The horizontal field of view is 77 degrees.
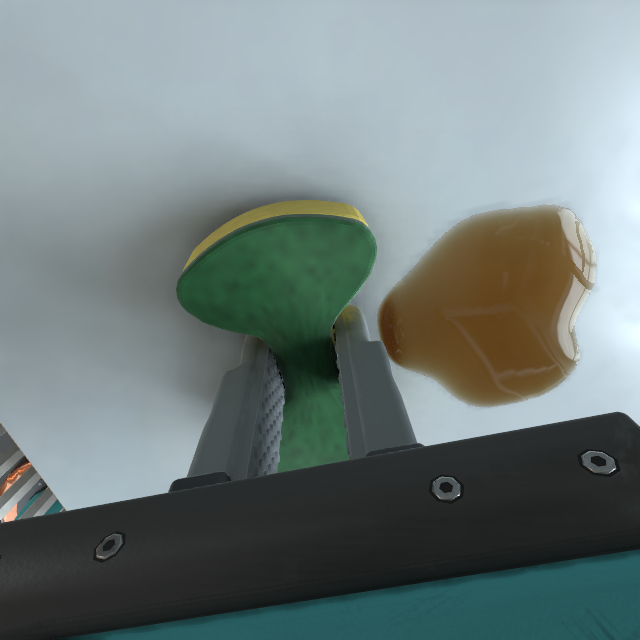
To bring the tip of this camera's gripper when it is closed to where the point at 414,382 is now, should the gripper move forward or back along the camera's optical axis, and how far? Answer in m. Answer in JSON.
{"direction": "forward", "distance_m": 0.022}

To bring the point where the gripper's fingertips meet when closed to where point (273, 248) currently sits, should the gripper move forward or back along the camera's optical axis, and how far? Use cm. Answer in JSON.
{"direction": "back", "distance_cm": 3.9}

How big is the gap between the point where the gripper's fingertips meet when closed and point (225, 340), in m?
0.04

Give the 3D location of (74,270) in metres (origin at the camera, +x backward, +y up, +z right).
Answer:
(-0.149, 0.019, -0.092)

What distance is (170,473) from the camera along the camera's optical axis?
0.20m

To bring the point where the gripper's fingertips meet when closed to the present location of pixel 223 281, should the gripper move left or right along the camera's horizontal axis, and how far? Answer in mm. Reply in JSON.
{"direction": "left", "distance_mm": 24}

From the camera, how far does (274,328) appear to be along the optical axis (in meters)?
0.12

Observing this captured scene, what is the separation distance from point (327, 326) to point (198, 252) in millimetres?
46

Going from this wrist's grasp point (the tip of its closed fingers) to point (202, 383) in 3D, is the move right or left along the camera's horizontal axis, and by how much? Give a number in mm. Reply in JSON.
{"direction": "left", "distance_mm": 47}

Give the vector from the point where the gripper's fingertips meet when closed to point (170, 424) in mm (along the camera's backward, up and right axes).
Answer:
(-30, -41, -64)

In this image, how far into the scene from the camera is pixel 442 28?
0.12 metres

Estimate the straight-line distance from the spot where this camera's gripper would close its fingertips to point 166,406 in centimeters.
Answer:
7.6

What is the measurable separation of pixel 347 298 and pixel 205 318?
1.71 inches

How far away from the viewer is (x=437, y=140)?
131 millimetres

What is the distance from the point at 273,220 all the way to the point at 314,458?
89 millimetres

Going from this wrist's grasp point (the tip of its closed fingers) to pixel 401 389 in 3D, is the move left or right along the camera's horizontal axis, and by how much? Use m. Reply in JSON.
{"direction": "right", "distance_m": 0.040}

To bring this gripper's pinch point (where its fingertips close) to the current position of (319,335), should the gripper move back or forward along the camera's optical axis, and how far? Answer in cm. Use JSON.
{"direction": "back", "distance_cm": 2.6}

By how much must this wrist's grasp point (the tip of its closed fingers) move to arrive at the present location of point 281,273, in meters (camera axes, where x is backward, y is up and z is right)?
(0.036, 0.020, -0.007)

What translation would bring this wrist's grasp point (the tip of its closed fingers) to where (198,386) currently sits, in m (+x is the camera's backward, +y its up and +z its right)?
(-0.021, -0.022, -0.049)

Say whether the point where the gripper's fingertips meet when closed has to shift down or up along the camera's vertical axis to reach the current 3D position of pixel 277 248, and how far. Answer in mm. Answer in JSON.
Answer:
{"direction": "up", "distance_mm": 27}
